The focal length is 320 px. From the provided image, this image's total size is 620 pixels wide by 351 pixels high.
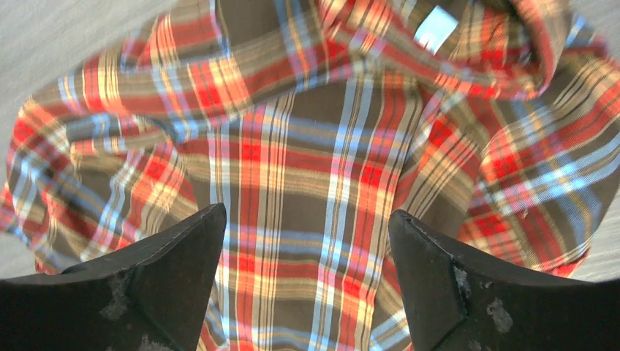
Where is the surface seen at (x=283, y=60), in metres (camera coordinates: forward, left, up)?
(0.250, 0.023, 0.092)

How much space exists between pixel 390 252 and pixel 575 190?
14.9 centimetres

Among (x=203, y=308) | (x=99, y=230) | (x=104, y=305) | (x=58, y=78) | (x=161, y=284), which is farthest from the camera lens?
(x=99, y=230)

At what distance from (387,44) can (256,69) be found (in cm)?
10.4

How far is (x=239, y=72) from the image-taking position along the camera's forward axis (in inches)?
9.82

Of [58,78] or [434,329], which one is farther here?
[58,78]

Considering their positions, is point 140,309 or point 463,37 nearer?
point 140,309

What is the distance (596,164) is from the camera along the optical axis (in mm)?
228

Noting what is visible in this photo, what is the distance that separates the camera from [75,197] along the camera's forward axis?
34.9cm

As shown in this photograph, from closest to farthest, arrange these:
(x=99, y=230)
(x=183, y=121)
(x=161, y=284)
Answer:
(x=161, y=284), (x=183, y=121), (x=99, y=230)

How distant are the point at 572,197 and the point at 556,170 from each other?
23mm

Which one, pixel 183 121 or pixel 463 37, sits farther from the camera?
pixel 183 121

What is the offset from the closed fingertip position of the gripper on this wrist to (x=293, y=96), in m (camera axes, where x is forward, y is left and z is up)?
(0.118, 0.012, 0.085)

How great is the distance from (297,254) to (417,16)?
0.760ft

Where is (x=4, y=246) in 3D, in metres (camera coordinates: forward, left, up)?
(0.413, 0.405, -0.093)

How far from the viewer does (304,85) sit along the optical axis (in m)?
0.26

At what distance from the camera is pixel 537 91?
0.677ft

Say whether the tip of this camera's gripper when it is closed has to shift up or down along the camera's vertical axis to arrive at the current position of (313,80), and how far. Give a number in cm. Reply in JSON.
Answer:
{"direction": "up", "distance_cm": 9.6}

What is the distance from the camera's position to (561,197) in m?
0.24

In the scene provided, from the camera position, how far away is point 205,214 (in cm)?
12.6

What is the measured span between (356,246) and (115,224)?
0.904 feet

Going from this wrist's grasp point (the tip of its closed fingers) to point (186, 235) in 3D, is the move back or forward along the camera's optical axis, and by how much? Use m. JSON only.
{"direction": "back", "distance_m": 0.045}

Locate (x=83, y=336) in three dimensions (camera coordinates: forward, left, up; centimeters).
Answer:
(6.0, 4.4, -3.1)

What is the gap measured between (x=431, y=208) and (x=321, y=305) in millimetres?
158

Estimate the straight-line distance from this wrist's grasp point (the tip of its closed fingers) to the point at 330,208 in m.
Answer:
0.15

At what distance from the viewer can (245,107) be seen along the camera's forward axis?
271mm

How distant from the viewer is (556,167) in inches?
9.44
